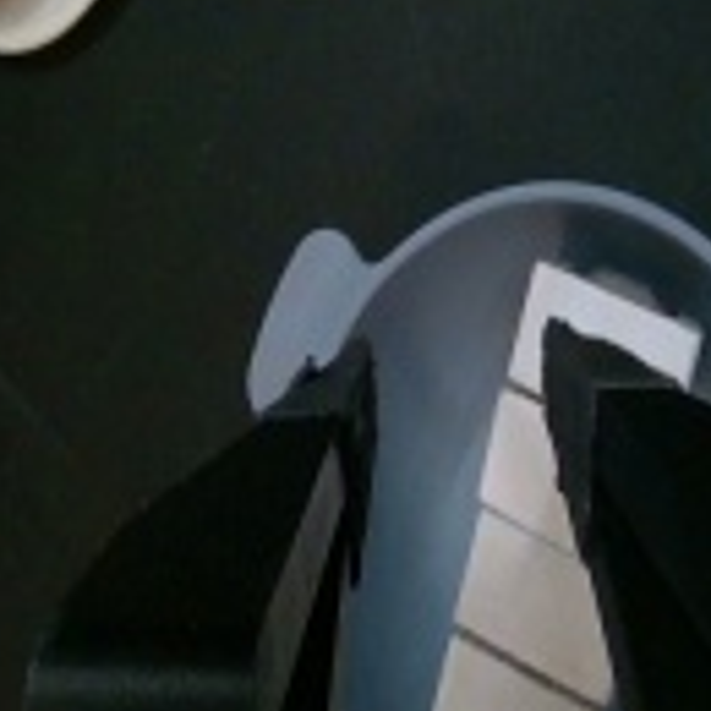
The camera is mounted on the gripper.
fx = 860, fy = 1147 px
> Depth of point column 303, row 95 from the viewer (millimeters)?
About 255 mm.
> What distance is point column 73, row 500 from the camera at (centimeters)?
About 28.9 cm.
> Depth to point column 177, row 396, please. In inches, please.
About 10.7 in.
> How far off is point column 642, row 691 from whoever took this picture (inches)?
About 4.3 in.
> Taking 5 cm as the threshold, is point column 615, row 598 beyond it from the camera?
Yes.
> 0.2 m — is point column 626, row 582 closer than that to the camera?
Yes.
